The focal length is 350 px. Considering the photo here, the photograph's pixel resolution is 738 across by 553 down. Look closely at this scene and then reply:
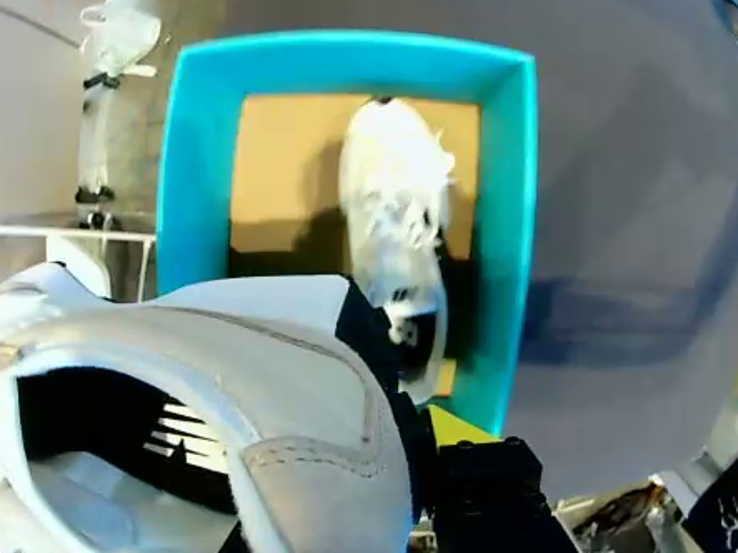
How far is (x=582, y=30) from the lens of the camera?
1.095 feet

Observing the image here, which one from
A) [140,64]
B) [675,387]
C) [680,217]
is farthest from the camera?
[140,64]

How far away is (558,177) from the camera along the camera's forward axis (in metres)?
0.374

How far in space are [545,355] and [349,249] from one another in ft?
0.940

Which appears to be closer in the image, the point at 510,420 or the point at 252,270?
the point at 252,270

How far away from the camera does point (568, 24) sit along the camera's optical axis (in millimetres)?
334

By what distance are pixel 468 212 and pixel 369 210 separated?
139 mm

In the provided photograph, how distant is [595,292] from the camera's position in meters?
0.397

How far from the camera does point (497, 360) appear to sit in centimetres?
28.7

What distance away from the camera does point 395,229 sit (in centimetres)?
29.5

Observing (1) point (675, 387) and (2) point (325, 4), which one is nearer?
(2) point (325, 4)

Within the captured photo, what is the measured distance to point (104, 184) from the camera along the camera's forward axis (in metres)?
1.130

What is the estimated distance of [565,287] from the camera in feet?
1.301

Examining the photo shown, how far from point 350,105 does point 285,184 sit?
0.114 metres

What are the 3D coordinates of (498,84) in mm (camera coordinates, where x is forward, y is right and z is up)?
(286, 122, 186)

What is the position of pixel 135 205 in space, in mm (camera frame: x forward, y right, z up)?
(1133, -913, 268)

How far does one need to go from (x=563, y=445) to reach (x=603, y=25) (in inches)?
25.39

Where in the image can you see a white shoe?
[204, 433]
